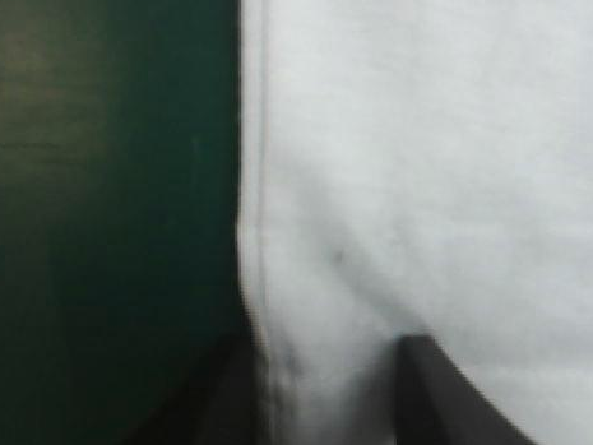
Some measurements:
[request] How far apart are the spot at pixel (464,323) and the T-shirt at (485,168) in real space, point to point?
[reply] approximately 30mm
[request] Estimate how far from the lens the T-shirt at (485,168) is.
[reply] approximately 105mm
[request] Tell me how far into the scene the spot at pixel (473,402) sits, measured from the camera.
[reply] approximately 90mm
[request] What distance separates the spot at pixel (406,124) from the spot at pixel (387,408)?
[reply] approximately 57mm
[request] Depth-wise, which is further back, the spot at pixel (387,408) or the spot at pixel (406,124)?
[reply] the spot at pixel (387,408)
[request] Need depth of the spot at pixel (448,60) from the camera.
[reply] approximately 100mm
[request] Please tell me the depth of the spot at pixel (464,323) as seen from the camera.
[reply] approximately 117mm
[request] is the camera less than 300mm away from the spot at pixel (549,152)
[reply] yes
